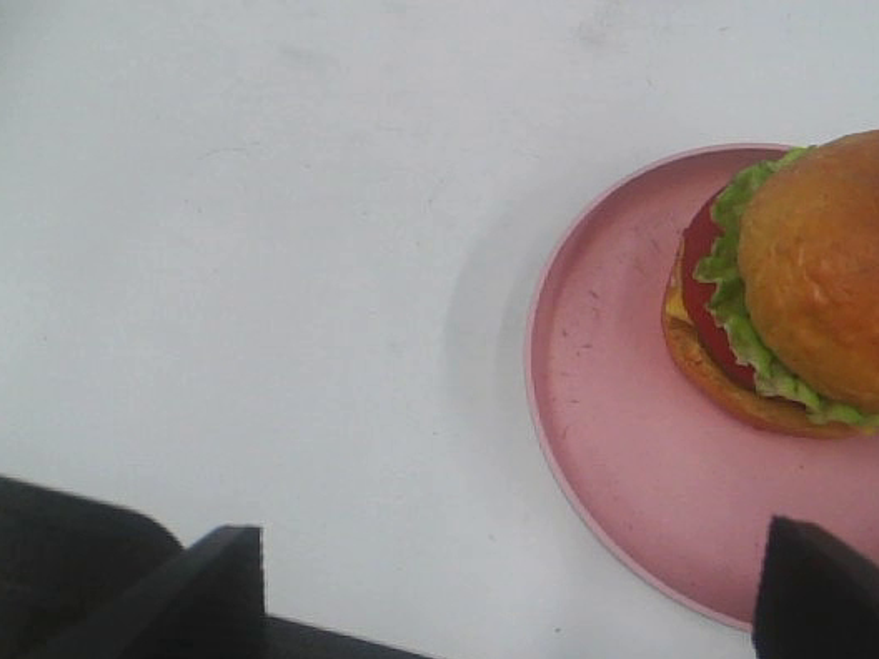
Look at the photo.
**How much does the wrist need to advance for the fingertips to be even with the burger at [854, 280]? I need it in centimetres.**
15.7 centimetres

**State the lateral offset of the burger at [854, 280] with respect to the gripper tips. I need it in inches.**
4.5 inches right

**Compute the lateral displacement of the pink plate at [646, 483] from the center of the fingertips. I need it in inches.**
2.3 inches right

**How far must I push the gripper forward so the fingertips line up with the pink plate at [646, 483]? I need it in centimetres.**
19.6 centimetres

